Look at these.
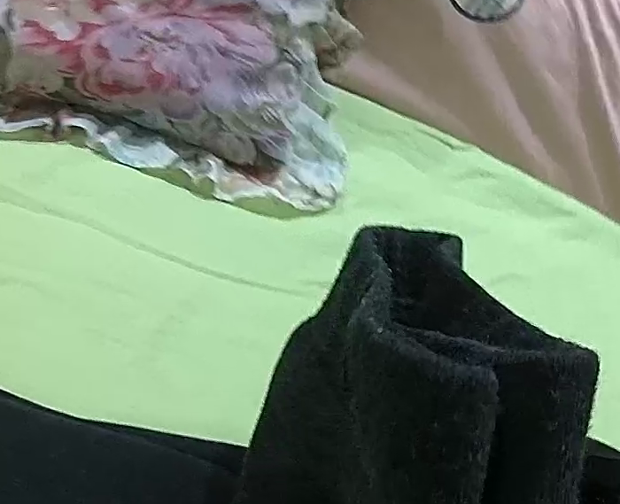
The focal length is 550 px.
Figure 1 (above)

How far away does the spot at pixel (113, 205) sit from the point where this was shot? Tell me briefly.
Somewhere near 34.5 centimeters.
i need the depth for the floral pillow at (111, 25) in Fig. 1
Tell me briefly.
35.9 centimeters or so.
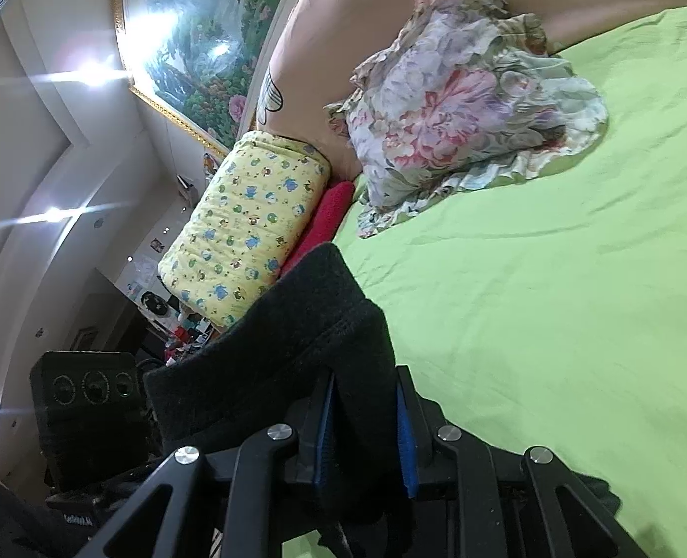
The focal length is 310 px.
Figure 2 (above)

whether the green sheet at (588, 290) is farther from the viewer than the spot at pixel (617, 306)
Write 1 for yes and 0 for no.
1
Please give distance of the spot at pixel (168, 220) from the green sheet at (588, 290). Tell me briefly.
Around 354.0 centimeters.
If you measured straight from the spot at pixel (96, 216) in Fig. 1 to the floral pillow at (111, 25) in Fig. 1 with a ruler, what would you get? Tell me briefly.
My estimate is 14.5 centimeters.
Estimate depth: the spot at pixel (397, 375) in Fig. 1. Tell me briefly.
Approximately 7.8 centimeters.
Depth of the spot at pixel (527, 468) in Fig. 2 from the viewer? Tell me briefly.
Roughly 5.7 centimeters from the viewpoint.
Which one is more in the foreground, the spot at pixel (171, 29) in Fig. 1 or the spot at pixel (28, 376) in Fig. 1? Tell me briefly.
The spot at pixel (28, 376) in Fig. 1, by the look of it.
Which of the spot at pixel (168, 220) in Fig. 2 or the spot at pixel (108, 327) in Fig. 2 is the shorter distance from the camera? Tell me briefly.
Should be the spot at pixel (168, 220) in Fig. 2.
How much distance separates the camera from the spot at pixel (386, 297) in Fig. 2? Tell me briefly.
Estimated at 37.1 centimeters.
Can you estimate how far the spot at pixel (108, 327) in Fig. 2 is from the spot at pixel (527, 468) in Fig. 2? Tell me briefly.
They're about 528.0 centimeters apart.
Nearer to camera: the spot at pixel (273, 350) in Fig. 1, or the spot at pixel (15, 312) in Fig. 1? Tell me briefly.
The spot at pixel (15, 312) in Fig. 1 is closer.
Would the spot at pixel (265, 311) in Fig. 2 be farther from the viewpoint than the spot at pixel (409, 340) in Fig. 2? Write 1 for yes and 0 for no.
0
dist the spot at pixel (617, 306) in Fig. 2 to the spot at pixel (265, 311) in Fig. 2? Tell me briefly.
My estimate is 18.6 centimeters.
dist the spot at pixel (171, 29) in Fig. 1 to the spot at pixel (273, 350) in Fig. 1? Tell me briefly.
Close to 24.8 centimeters.
